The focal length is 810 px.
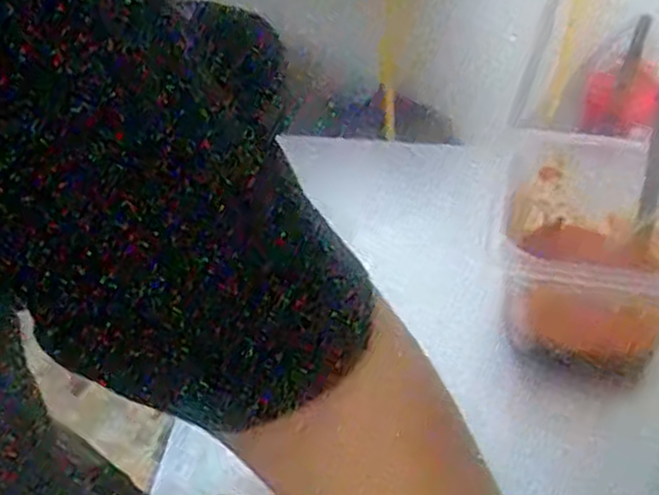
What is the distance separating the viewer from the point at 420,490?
374mm

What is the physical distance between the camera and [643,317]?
54.3 cm

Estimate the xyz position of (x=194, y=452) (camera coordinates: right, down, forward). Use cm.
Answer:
(-11.5, 17.5, 68.9)

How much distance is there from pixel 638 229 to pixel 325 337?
0.42 m

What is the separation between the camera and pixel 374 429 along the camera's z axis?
36.8cm

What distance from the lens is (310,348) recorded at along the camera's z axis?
0.33 meters

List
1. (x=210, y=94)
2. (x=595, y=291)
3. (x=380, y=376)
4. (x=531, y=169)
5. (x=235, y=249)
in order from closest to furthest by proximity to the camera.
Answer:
(x=210, y=94) → (x=235, y=249) → (x=380, y=376) → (x=595, y=291) → (x=531, y=169)

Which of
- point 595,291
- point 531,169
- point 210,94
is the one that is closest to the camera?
point 210,94

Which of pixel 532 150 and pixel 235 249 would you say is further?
pixel 532 150

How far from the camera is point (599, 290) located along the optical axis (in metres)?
0.55

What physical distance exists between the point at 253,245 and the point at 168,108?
2.38 inches

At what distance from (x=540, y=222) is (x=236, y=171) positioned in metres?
0.45

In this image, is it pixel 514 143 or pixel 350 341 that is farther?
pixel 514 143

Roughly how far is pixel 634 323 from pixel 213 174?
368 mm

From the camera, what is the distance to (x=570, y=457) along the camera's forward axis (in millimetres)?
621

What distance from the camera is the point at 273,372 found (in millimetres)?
339

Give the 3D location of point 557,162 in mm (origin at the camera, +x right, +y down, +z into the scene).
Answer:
(180, -67, 632)

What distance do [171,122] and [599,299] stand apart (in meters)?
0.37

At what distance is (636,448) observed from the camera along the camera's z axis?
0.60 metres

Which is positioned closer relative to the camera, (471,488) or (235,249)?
(235,249)

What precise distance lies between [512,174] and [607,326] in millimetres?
164

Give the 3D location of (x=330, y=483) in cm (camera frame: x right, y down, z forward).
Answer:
(0.0, 11.1, 38.0)

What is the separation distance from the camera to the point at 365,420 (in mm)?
367
